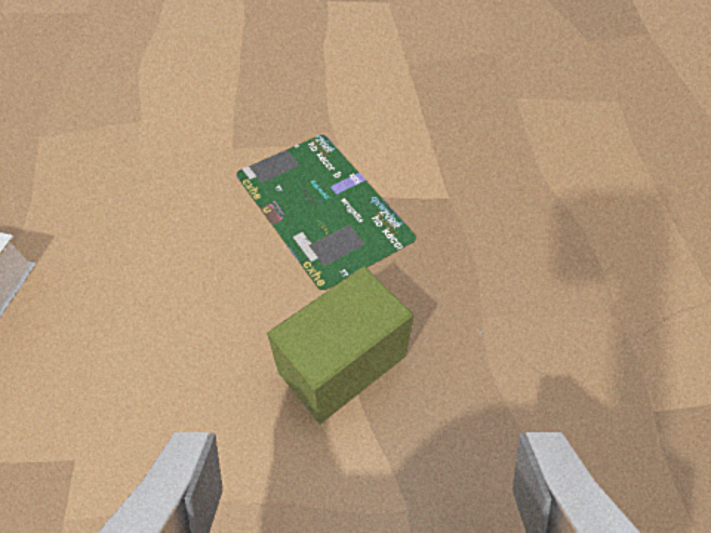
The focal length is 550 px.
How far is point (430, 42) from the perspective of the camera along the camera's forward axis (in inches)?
13.64

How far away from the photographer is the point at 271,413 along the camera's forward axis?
0.690 feet

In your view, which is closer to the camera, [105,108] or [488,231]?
[488,231]

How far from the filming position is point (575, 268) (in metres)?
0.249

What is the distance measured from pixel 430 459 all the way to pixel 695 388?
11.1 cm

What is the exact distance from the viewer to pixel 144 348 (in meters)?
0.225

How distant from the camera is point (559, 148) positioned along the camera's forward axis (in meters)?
0.293

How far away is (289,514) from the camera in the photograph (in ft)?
0.624

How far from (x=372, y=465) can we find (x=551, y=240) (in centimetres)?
13.4

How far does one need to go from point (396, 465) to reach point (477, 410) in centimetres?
3.8

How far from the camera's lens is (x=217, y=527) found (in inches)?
7.38

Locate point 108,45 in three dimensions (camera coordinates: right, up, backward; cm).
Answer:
(-15.5, 13.9, -34.3)

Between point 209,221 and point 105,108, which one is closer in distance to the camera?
point 209,221

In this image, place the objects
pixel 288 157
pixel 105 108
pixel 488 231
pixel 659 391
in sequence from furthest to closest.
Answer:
pixel 105 108
pixel 288 157
pixel 488 231
pixel 659 391

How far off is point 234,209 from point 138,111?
0.313ft

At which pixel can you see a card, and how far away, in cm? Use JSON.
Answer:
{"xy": [325, 210], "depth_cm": 26.6}

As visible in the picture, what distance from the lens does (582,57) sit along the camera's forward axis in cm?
33.8

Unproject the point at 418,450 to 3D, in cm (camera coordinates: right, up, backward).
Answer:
(2.3, -6.8, -20.3)

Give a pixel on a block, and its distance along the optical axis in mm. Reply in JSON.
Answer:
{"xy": [341, 342], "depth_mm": 187}
